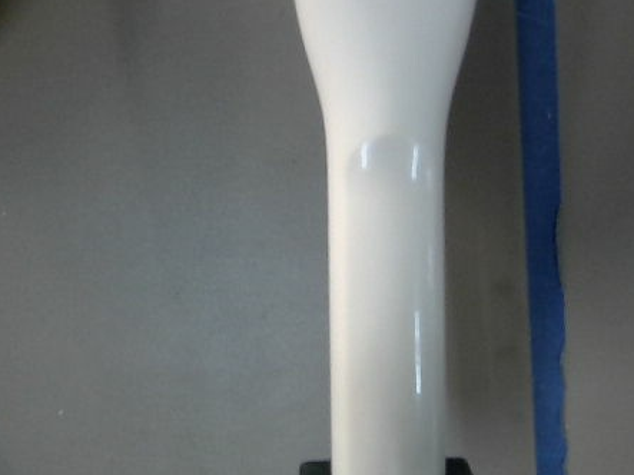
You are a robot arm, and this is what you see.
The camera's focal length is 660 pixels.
(1) What's the z-distance of pixel column 368, row 255 from the camera? Give it in centimetres. Reply in plain English.
Solution: Close to 12.7 cm.
(2) For pixel column 457, row 10 and pixel column 302, row 467, whose distance to the camera is larger? Reply in plain English.
Solution: The more distant is pixel column 302, row 467.
(3) So how far away from us is pixel column 447, row 201 in this picture? Give it in centimetres. Reply in plain English.
Solution: It's 18.7 cm away.
(4) Which is the more faraway one, pixel column 398, row 110 or pixel column 42, row 338? Reply in plain English.
Solution: I'd go with pixel column 42, row 338.
